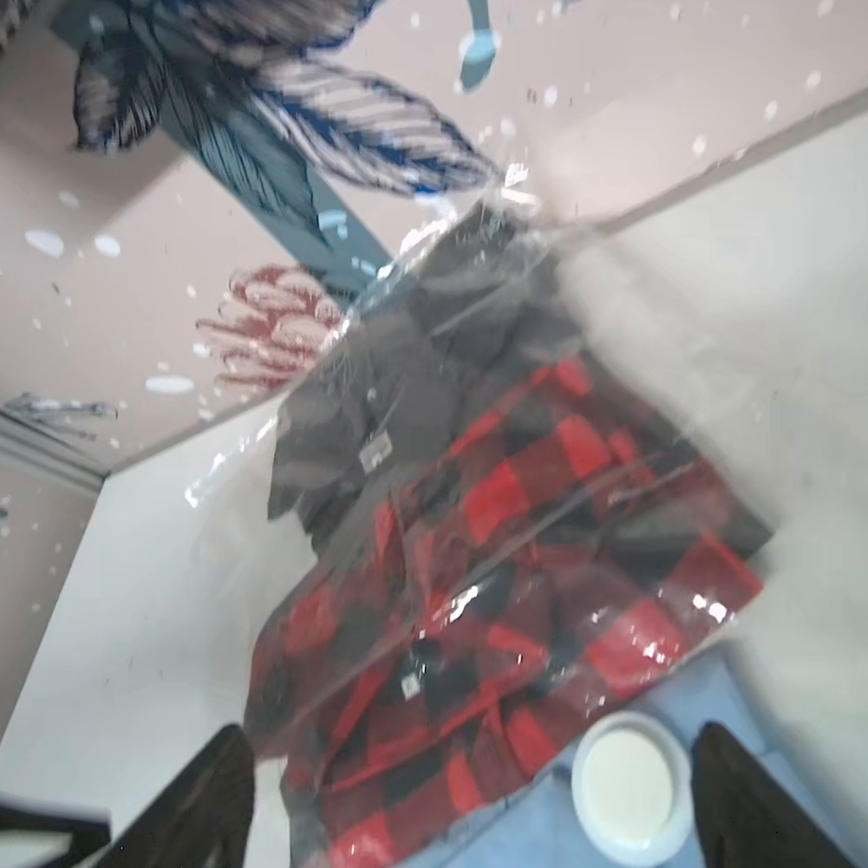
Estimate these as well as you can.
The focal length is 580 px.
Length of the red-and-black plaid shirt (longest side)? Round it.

32 cm.

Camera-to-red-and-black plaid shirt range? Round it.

32 cm.

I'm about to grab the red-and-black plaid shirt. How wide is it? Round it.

17 cm.

